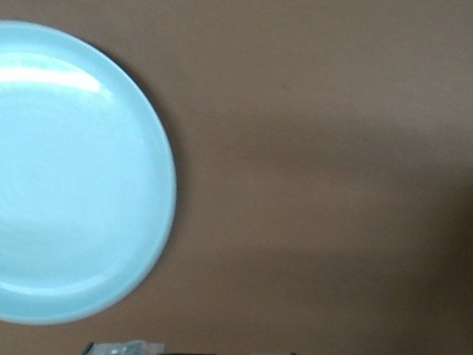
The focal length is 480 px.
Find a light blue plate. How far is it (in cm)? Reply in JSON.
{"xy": [18, 160], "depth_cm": 29.5}
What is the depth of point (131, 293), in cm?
33.0
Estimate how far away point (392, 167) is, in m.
0.316
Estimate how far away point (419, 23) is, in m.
0.292
